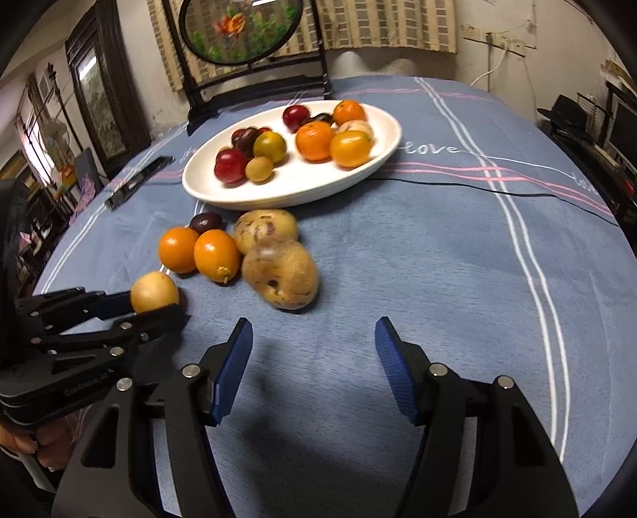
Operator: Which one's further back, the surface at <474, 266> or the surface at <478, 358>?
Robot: the surface at <474, 266>
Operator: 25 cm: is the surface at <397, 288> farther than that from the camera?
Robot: no
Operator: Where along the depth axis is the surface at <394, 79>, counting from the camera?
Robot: approximately 47.6 cm
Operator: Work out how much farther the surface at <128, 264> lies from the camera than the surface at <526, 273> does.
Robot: approximately 7.6 cm
